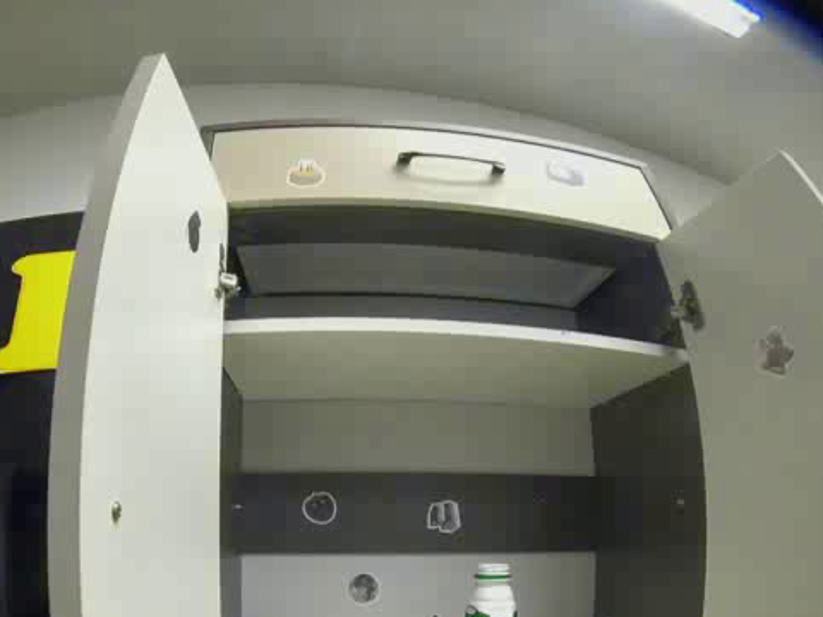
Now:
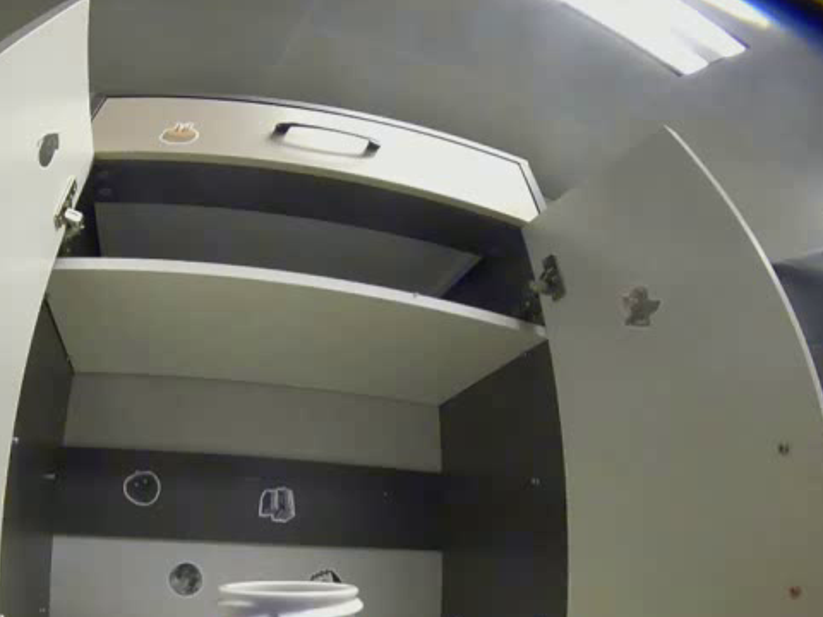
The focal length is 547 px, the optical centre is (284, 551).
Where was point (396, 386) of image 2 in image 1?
[548, 398]
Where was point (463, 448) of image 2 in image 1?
[614, 455]
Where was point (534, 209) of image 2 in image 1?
[665, 225]
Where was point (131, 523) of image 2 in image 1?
[311, 540]
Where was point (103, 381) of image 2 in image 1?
[271, 407]
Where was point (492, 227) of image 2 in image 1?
[627, 245]
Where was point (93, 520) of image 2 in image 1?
[276, 539]
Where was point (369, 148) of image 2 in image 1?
[494, 172]
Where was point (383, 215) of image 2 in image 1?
[516, 240]
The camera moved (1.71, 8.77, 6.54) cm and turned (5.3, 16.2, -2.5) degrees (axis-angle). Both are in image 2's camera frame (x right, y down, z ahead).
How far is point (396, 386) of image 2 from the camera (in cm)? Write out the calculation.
Match in image 1: (548, 398)
Lens distortion: too large to triangulate
Depth ≈ 68.3 cm
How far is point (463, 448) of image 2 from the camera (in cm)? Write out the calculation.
Match in image 1: (614, 455)
Lens distortion: too large to triangulate
Depth ≈ 67.6 cm
